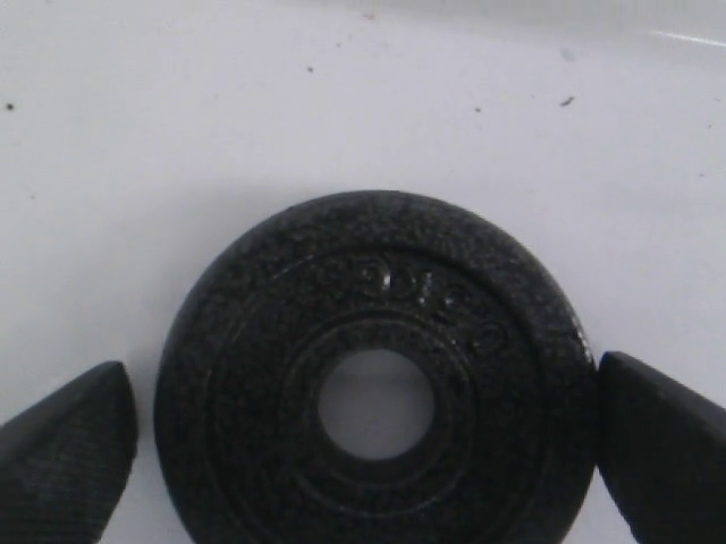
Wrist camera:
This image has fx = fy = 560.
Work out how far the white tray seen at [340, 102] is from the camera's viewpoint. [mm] about 123 mm
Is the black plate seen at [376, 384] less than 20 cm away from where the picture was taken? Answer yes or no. yes
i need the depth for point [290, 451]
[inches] about 4.2 in
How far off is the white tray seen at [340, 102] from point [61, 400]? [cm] about 8.0 cm
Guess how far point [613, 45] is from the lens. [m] about 0.122 m
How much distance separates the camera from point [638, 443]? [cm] about 10.2 cm
